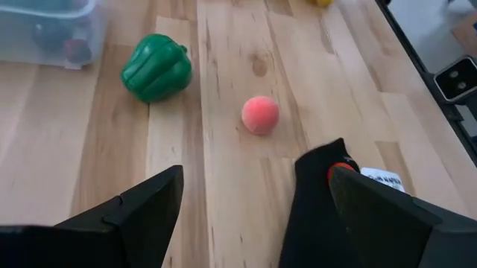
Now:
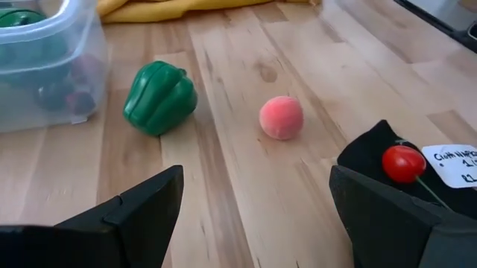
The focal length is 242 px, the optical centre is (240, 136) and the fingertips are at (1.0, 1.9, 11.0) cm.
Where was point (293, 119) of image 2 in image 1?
[269, 120]
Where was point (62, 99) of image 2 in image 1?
[60, 42]
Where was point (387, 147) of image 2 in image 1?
[336, 161]
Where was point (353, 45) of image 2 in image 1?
[341, 60]
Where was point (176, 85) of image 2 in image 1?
[176, 63]
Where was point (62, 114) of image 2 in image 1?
[57, 57]
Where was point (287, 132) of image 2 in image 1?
[261, 129]
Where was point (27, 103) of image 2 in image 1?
[25, 38]
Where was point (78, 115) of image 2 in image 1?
[73, 62]
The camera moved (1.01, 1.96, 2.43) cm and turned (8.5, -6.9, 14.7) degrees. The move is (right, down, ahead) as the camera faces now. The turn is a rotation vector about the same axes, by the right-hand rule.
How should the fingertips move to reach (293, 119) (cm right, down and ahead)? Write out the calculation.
Same point in image 1: (269, 120)
Lens distortion: small
With the camera's turn undone = (269, 120) rotated by (-8.5, 6.9, -14.7) degrees = (298, 145)
Disparity in y = 145 - 119 = 26 px
Pixels from centre = 145 - 136 = 9 px
Depth = (focal length × move down - pixels from centre × move ahead) / disparity = (242 × 1.96 - 9 × 2.43) / 26 = (474.32 - 21.87) / 26 = 452.45 / 26 = 17.4 cm
Right of the camera = (x - centre x) × depth / focal length = (293 - 240) × 17.4 / 242 = 3.8 cm
Down from the camera = (y - centre y) × depth / focal length = (119 - 136) × 17.4 / 242 = -1.2 cm
Offset = (right, down, depth) - fingertips = (3.8, -1.2, 17.4) - (1.0, 1.9, 11.0) = (2.8, -3.1, 6.4) cm
Between the fingers? no
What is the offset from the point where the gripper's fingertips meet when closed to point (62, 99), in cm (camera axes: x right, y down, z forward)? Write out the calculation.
Same point in image 1: (60, 42)
Lens distortion: small
With the camera's turn undone = (60, 42) rotated by (-8.5, 6.9, -14.7) degrees = (95, 126)
Disparity in x = 95 - 62 = 33 px
Pixels from centre = 95 - 240 = -145 px
Depth = (focal length × move right - pixels from centre × move ahead) / disparity = (242 × 1.01 - (-145) × 2.43) / 33 = (244.42 - (-352.35)) / 33 = 596.77 / 33 = 18.1 cm
Right of the camera = (x - centre x) × depth / focal length = (62 - 240) × 18.1 / 242 = -13.3 cm
Down from the camera = (y - centre y) × depth / focal length = (99 - 136) × 18.1 / 242 = -2.8 cm
Offset = (right, down, depth) - fingertips = (-13.3, -2.8, 18.1) - (1.0, 1.9, 11.0) = (-14.3, -4.7, 7.1) cm
Between the fingers? no
